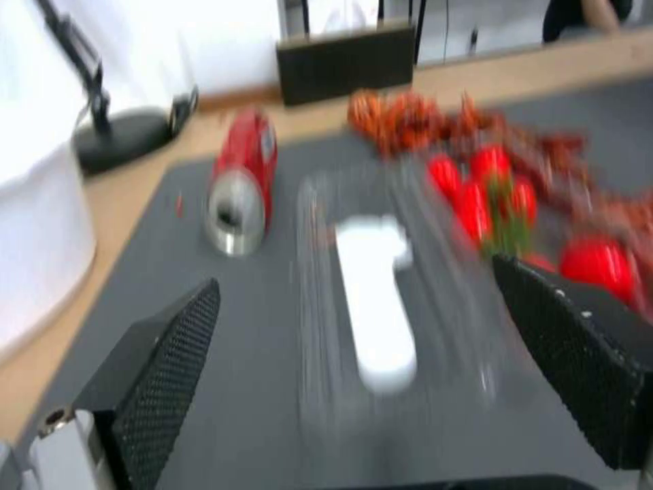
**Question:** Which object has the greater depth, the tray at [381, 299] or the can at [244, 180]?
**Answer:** The can.

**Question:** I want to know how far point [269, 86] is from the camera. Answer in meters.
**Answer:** Approx. 0.636 m.

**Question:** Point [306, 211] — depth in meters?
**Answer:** Approx. 0.321 m.

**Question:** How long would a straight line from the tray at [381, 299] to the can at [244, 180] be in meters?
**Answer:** Approx. 0.143 m.

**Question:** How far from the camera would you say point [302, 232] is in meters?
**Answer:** Approx. 0.304 m.

